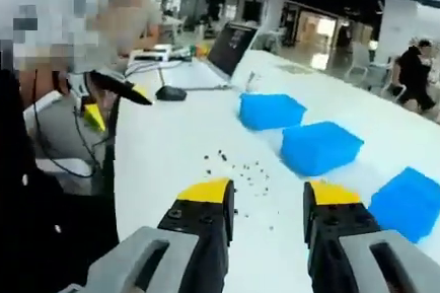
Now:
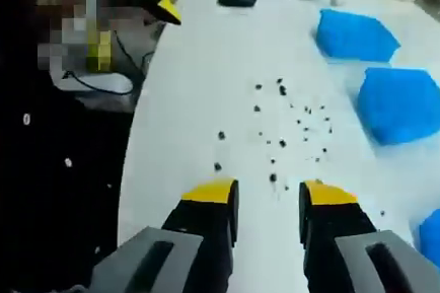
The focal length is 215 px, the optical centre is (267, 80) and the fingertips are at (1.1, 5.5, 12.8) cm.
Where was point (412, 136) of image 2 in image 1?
[331, 166]
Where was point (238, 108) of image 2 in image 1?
[193, 174]
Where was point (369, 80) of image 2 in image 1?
[287, 137]
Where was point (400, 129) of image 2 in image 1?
[321, 163]
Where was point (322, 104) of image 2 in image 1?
[256, 161]
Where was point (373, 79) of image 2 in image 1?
[290, 135]
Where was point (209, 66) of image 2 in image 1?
[163, 147]
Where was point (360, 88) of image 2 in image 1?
[281, 144]
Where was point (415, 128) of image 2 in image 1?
[332, 160]
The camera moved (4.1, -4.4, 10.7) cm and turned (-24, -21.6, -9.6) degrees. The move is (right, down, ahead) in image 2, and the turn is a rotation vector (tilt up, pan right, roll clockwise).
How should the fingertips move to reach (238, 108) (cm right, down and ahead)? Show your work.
Same point in image 1: (193, 174)
Lens distortion: too large to triangulate
Estimated depth ≈ 28.7 cm
Right of the camera ≈ -4.0 cm
Down from the camera ≈ 3.9 cm
Offset = (right, down, depth) − fingertips = (-4.0, 3.9, 28.7) − (1.1, 5.5, 12.8) = (-5.1, -1.6, 15.9) cm
If I closed now, would that point be between the fingertips? no
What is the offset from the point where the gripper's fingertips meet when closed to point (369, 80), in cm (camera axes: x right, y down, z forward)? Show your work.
Same point in image 1: (287, 137)
Lens distortion: too large to triangulate
Estimated depth ≈ 30.2 cm
Right of the camera ≈ 15.5 cm
Down from the camera ≈ 0.0 cm
Offset = (right, down, depth) − fingertips = (15.5, 0.0, 30.2) − (1.1, 5.5, 12.8) = (14.4, -5.5, 17.4) cm
If I closed now, would that point be between the fingertips? no
